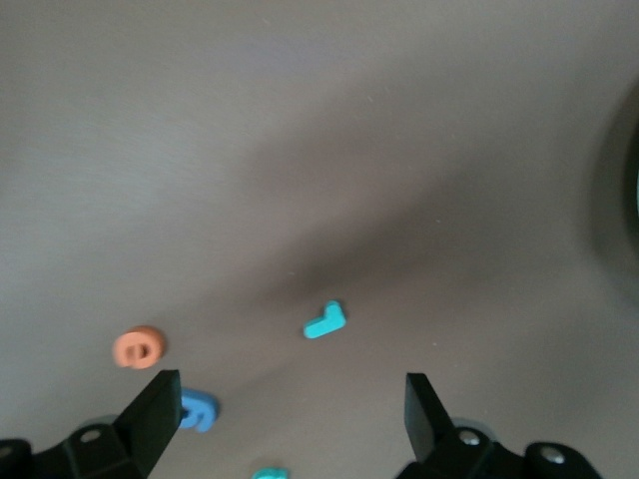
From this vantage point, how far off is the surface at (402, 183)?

22.7 cm

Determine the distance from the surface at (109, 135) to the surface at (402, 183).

16.6 cm

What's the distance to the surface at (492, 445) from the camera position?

10.2 cm

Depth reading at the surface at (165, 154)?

21.3 cm

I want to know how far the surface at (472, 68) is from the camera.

21.3 cm

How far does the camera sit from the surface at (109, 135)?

20.8 cm

